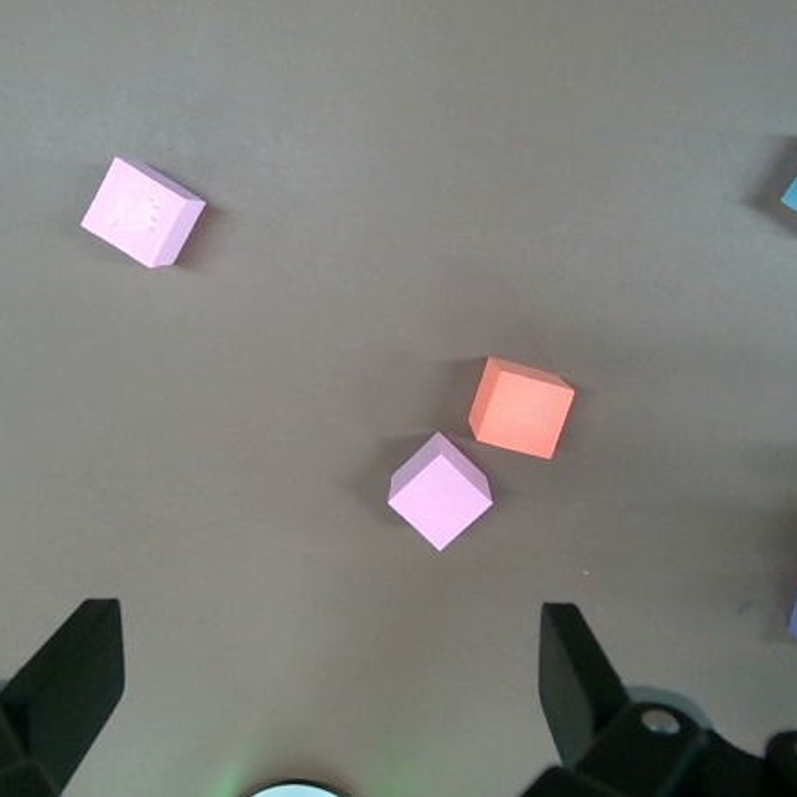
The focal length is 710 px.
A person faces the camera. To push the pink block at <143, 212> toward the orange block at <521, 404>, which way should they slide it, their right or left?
left

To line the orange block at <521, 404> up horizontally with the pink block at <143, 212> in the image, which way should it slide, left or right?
left

